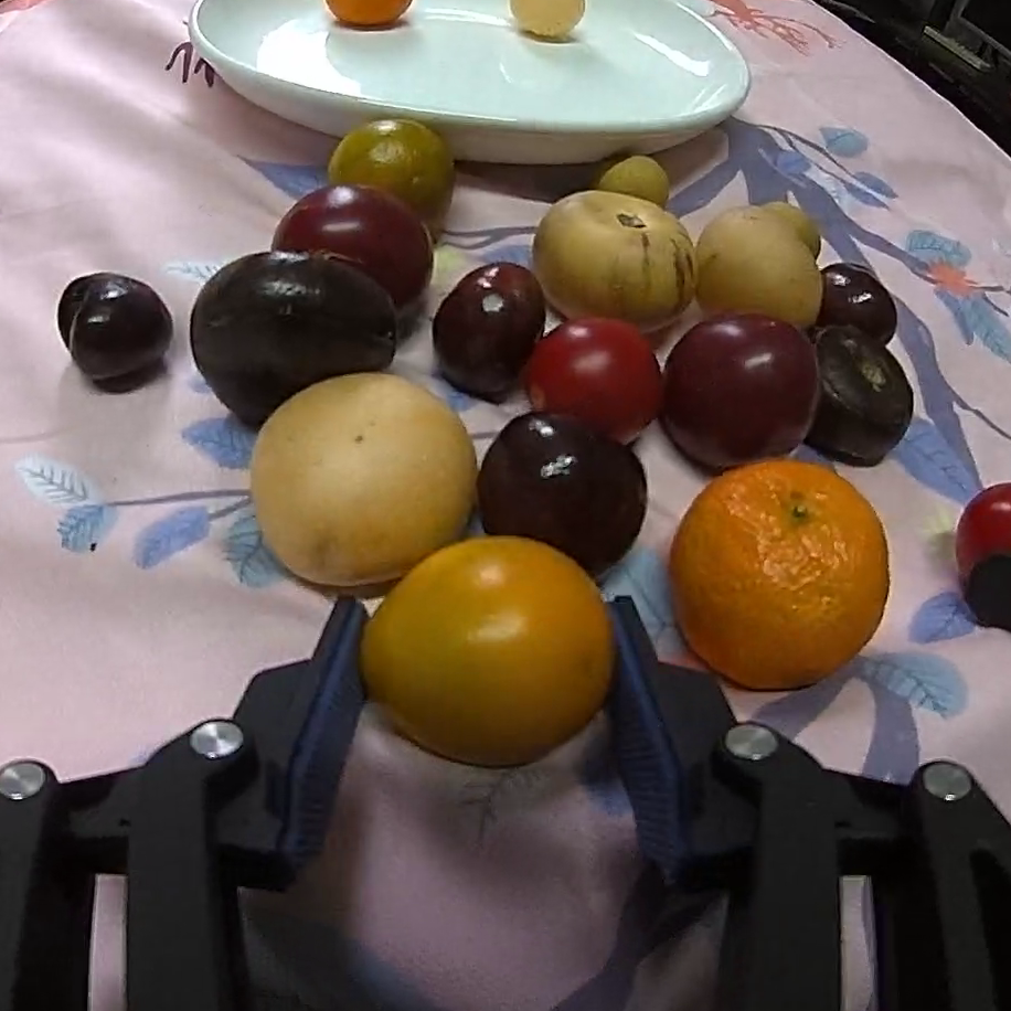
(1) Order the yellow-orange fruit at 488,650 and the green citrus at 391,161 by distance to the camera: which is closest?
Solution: the yellow-orange fruit
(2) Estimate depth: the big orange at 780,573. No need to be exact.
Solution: 11 centimeters
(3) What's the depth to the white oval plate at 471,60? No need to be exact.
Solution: 28 centimeters
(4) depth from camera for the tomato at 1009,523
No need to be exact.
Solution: 13 centimeters
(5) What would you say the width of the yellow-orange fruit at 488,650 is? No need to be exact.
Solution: 4 centimeters
